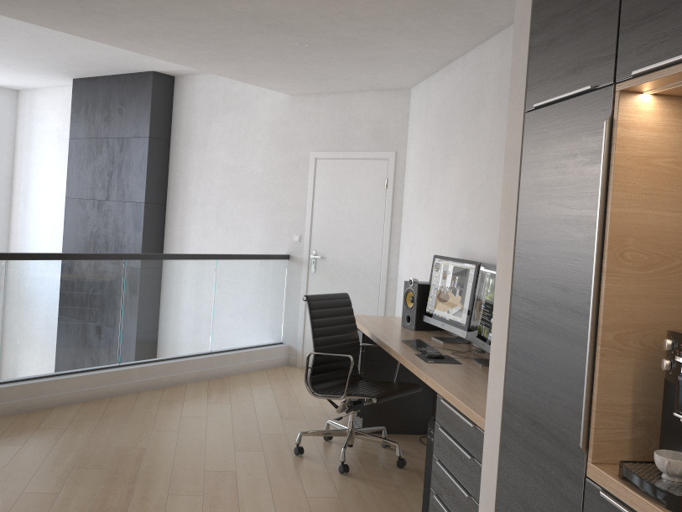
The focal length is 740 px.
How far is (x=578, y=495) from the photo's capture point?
214 cm

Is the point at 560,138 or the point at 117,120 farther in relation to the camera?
the point at 117,120

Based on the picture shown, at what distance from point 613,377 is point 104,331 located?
4.46m

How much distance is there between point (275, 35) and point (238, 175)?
9.81 ft

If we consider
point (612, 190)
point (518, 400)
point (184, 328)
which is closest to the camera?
point (612, 190)

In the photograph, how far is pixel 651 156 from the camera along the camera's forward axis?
2.06 metres

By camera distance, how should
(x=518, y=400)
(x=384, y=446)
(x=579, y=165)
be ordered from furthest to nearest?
1. (x=384, y=446)
2. (x=518, y=400)
3. (x=579, y=165)

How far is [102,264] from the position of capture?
5.65 metres

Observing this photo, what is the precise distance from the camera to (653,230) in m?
2.08

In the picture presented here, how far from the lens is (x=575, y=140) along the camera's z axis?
2.27 metres

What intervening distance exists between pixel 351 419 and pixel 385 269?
90.7 inches

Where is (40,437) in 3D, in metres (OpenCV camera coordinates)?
(-1.87, 1.13, 4.61)

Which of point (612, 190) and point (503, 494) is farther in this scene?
point (503, 494)

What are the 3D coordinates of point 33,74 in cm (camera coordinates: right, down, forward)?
(-374, -221, 890)

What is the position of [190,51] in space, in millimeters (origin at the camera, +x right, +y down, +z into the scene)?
(-1170, -1583, 5689)

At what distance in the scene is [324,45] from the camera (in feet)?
17.1

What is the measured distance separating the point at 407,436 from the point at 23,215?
283 inches

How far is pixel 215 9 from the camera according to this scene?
14.6 ft

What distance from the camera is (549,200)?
7.94 ft

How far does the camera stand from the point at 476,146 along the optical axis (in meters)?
4.88

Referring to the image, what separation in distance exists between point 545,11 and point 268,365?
5.23m

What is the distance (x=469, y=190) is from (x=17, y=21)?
165 inches

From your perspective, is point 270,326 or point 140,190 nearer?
point 270,326
